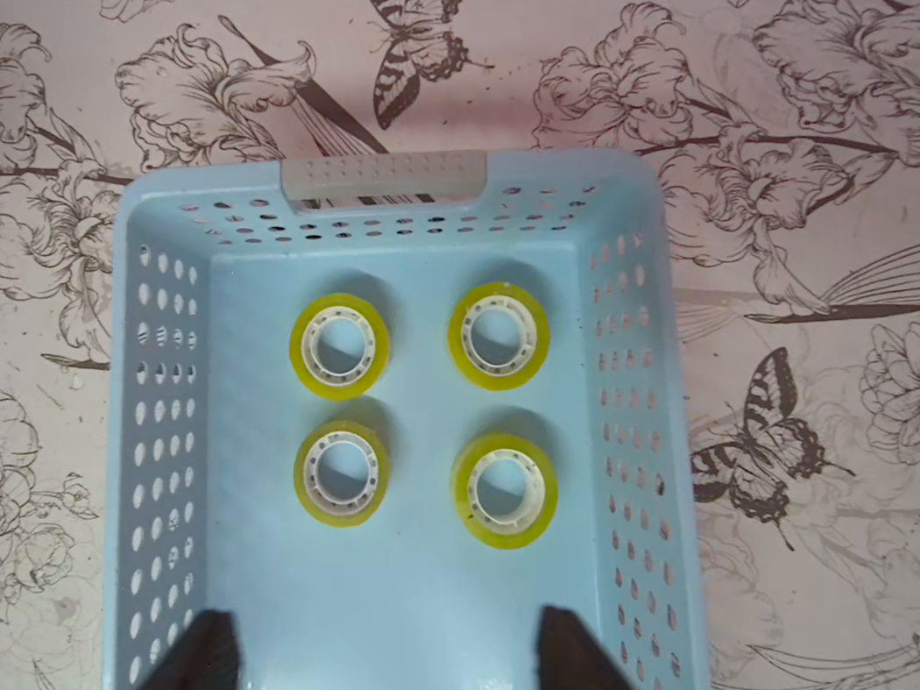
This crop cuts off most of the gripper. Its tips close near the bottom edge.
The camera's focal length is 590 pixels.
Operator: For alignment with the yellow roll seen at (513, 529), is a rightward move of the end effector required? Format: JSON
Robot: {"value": true}
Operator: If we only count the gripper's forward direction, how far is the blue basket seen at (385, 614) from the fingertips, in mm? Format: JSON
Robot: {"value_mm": 134}
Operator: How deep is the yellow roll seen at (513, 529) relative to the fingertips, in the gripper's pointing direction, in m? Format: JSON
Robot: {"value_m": 0.141}
